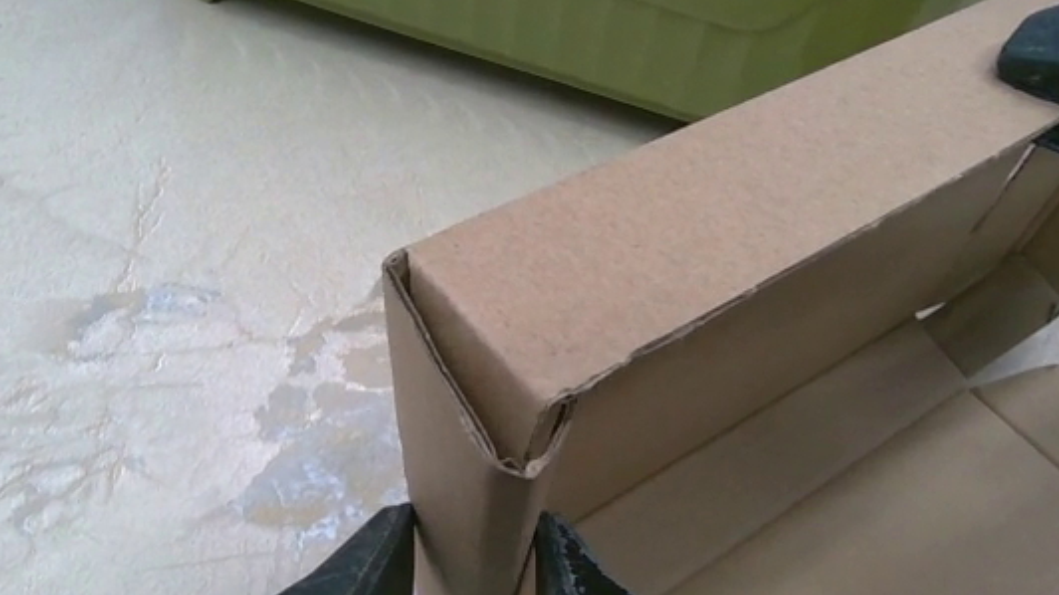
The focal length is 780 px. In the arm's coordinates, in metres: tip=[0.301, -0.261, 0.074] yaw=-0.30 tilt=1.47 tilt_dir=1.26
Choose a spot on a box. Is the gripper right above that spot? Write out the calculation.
Box: at (707, 351)
Spot straight below the gripper: (475, 530)
Error right in the image ~ 0.052 m
Error up in the image ~ 0.046 m
Image right, in the arm's axes = (cos(yaw), sin(yaw)) = (cos(-0.30), sin(-0.30)) = (0.955, -0.296)
Image up, in the arm's axes = (-sin(yaw), cos(yaw)) = (0.296, 0.955)
Move = error right * image right + error up * image up = 0.052 * (0.955, -0.296) + 0.046 * (0.296, 0.955) = (0.063, 0.029) m
Target = tip + move = (0.301, -0.261) + (0.063, 0.029) = (0.364, -0.232) m
Distance to move = sqrt(0.063**2 + 0.029**2) = 0.069 m
Lined up (within 0.02 m)? 0.069 >= 0.02, so no
